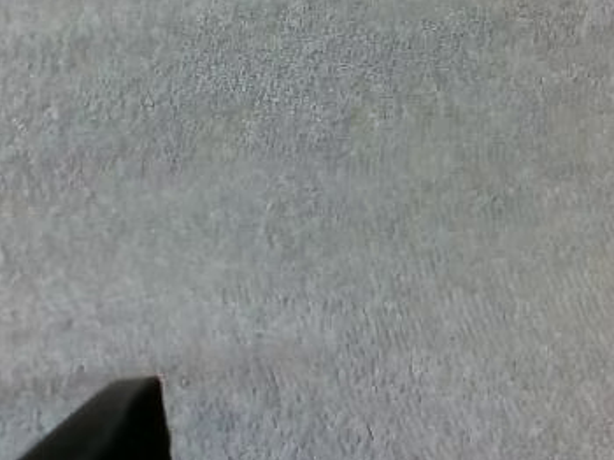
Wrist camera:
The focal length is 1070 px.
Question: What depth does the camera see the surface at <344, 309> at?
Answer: 31.0 cm.

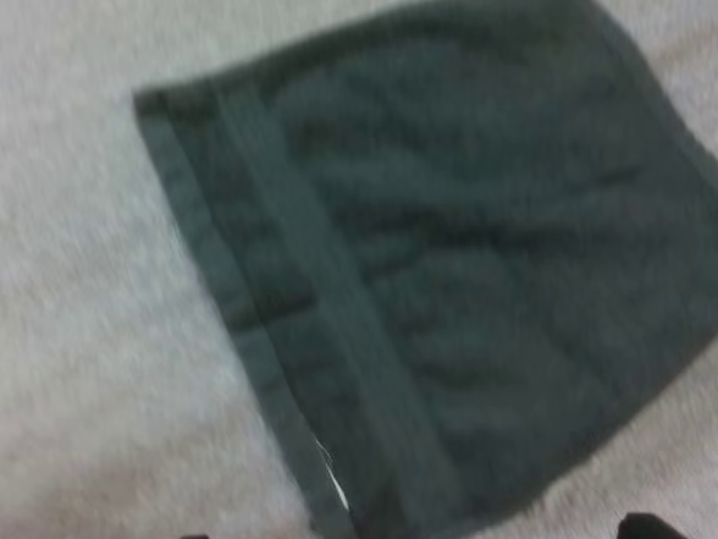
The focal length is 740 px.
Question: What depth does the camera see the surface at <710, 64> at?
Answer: 43.4 cm.

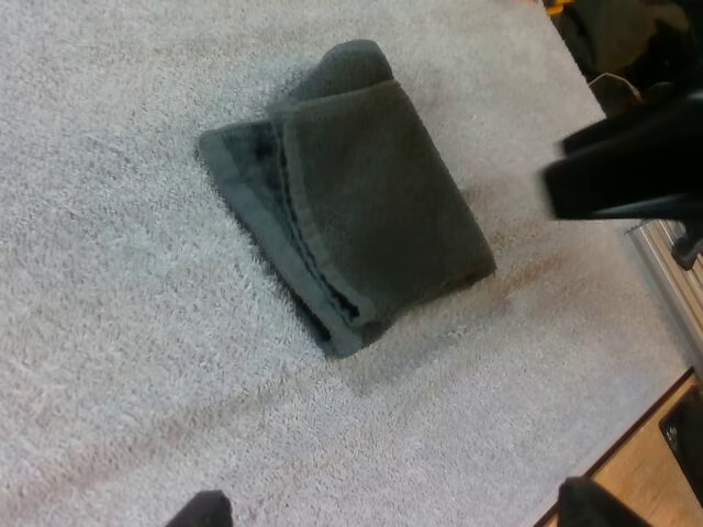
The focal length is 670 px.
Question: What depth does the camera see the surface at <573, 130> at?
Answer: 58.9 cm.

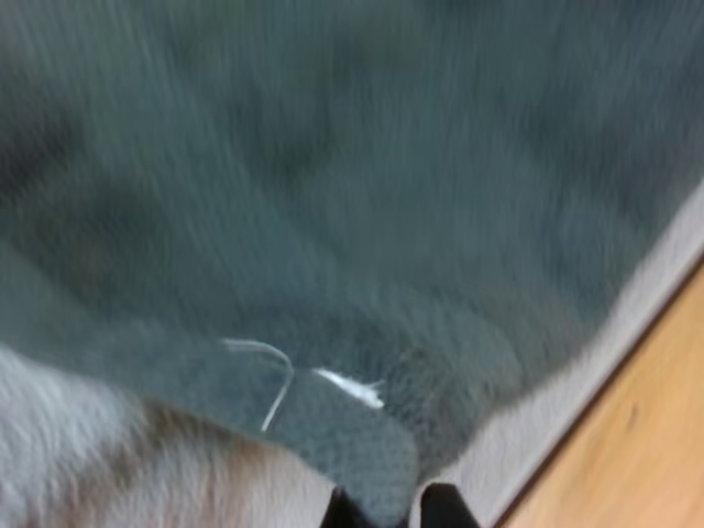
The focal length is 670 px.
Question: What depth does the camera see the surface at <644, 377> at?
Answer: 26.1 cm.

